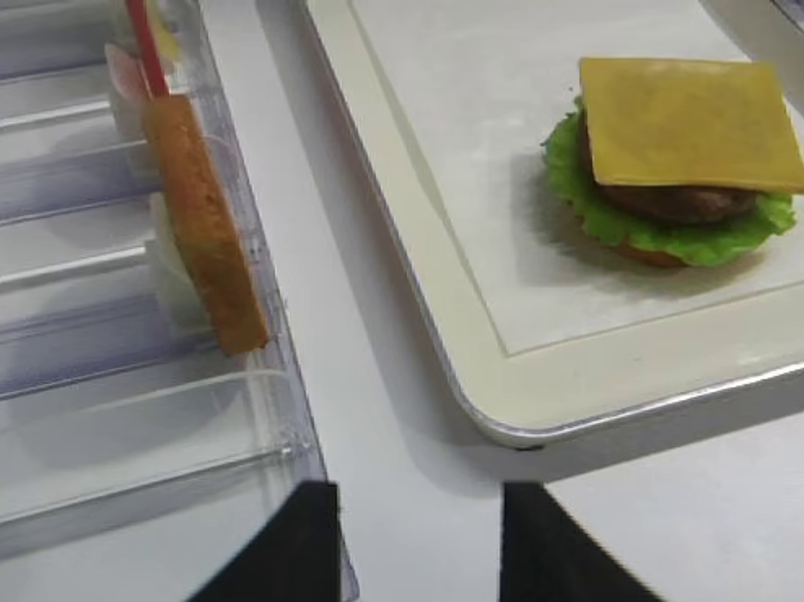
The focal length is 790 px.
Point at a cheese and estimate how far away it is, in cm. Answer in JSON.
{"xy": [671, 121], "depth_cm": 35.2}
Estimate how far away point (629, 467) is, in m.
0.311
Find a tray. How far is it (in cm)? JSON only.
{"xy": [541, 397], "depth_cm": 32.7}
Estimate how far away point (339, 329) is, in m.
0.348
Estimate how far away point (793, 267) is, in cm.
36.5
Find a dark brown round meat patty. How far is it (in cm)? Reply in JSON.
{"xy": [664, 204], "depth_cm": 33.9}
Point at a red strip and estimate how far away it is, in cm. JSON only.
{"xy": [150, 69], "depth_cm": 34.2}
